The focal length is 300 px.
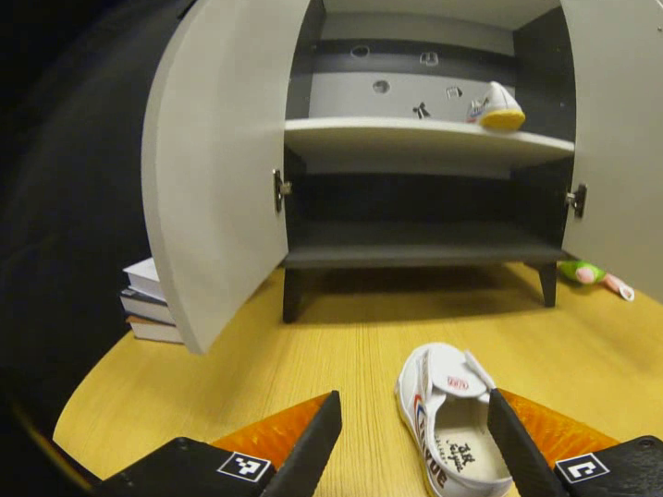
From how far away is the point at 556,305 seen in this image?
0.39 m

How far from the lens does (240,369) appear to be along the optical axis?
0.34 meters

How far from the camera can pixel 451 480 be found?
12.6 centimetres

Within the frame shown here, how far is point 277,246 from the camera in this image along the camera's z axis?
376 millimetres

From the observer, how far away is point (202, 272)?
20.9 centimetres

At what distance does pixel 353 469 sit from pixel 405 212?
22.03 inches

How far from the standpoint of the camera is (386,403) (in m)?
0.27

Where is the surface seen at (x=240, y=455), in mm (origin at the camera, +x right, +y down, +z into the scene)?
(-41, 79, 77)

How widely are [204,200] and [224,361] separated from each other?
25.9cm

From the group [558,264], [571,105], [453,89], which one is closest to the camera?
[571,105]

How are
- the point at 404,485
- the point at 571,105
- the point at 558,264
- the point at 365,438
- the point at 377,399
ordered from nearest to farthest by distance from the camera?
the point at 404,485 → the point at 365,438 → the point at 377,399 → the point at 571,105 → the point at 558,264

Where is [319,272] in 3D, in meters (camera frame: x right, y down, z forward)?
(-0.027, 0.056, 0.629)

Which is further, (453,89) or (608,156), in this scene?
(453,89)

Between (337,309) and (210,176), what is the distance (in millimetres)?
329

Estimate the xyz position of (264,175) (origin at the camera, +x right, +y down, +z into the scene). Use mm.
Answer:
(-81, -95, 328)

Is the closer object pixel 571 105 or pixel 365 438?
pixel 365 438

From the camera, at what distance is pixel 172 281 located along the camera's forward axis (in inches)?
6.78

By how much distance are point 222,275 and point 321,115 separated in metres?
0.54

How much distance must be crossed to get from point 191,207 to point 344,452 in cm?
25.9

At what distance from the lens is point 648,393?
14.7 centimetres

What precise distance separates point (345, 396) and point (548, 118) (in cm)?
63.3

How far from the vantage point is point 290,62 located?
350 mm

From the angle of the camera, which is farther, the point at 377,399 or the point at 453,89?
the point at 453,89
